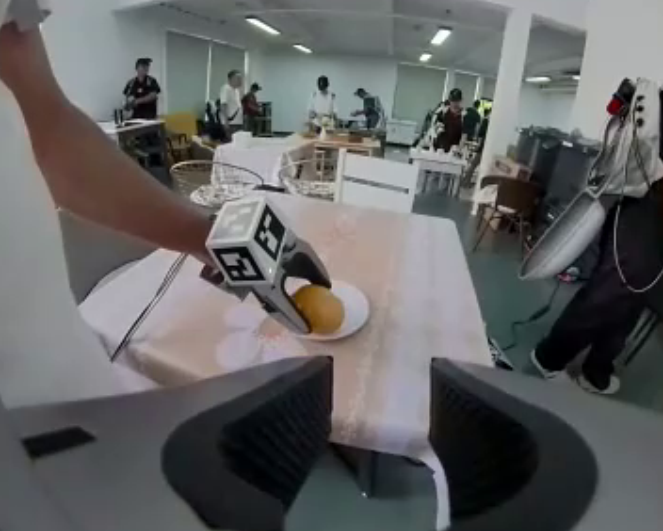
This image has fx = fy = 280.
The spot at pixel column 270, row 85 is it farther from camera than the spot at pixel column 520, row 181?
yes

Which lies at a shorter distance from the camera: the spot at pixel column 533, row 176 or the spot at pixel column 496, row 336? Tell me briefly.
I'd say the spot at pixel column 496, row 336.

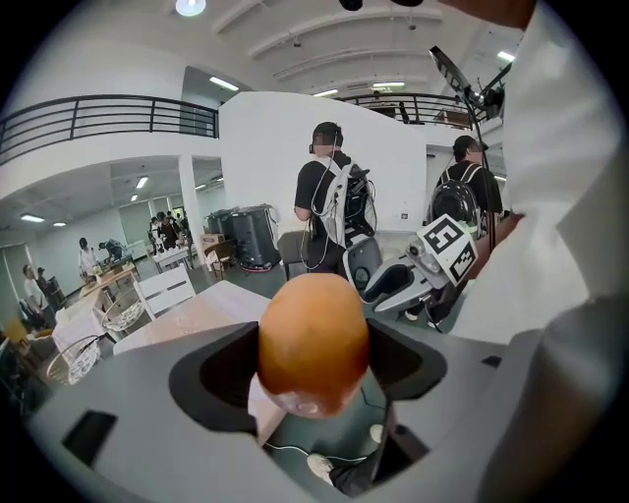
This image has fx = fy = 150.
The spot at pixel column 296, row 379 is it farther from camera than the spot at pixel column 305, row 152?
no

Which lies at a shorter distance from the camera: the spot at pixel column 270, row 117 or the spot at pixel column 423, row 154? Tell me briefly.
I'd say the spot at pixel column 423, row 154.

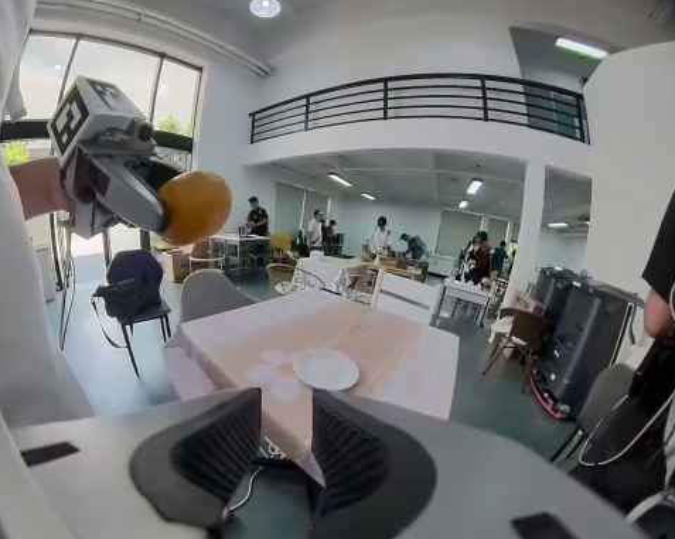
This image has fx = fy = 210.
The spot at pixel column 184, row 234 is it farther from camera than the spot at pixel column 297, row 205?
no

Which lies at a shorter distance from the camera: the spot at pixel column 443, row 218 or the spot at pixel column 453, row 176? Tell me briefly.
I'd say the spot at pixel column 453, row 176.

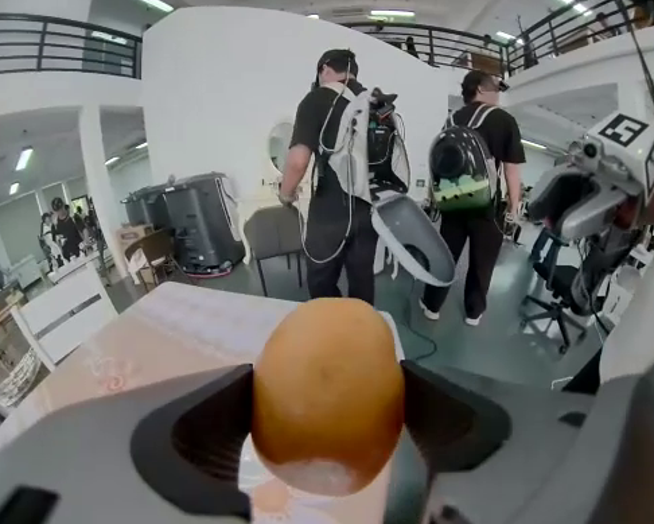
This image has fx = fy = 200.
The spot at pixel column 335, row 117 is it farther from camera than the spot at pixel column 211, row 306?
yes

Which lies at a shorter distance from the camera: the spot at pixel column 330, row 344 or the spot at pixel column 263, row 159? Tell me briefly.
I'd say the spot at pixel column 330, row 344.

